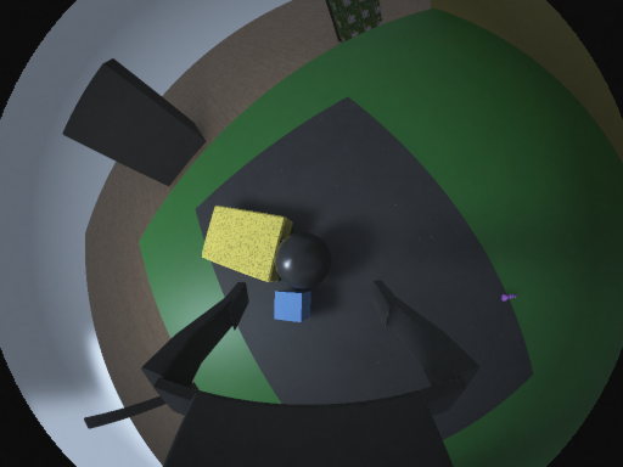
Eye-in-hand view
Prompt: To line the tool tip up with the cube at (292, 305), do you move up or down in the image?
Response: The answer is down.

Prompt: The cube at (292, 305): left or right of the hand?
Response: Hmm, left.

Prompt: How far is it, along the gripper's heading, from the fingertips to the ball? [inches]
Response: Something like 1.6 inches.

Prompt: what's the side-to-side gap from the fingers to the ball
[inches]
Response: About 0.2 inches to the left, I think.

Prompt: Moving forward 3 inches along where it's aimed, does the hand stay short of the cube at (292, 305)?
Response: no

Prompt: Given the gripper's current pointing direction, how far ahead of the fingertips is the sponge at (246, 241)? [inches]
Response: That'd be 3.8 inches.

